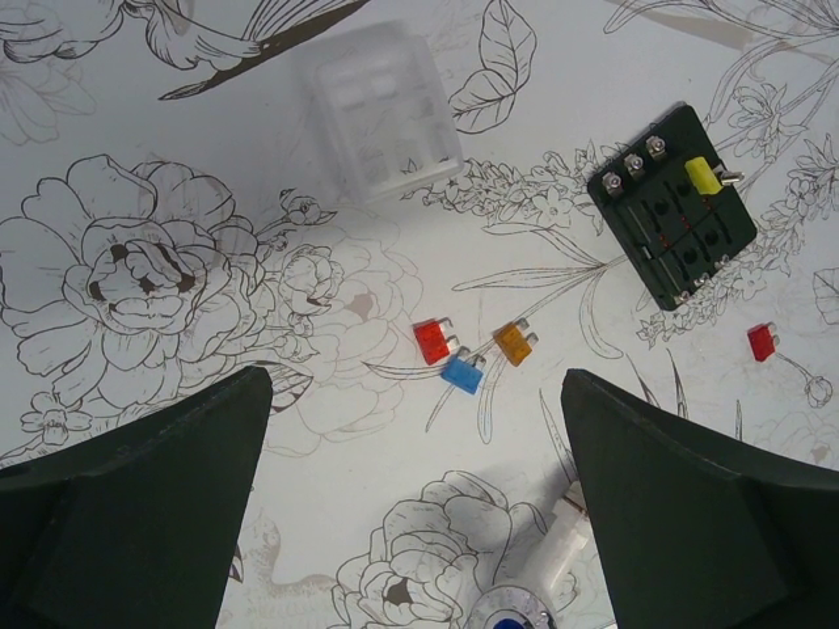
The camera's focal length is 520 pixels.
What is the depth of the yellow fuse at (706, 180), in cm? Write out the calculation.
True size: about 2.0 cm
Edges: (692, 158), (714, 194)
Size in pixels = sqrt((714 - 692)^2 + (194 - 158)^2) = 42 px
Depth = focal length * true size / size in pixels = 520 * 2.0 / 42 = 24.8 cm
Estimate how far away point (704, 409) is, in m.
0.298
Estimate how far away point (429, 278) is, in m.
0.247
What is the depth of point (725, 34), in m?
0.264
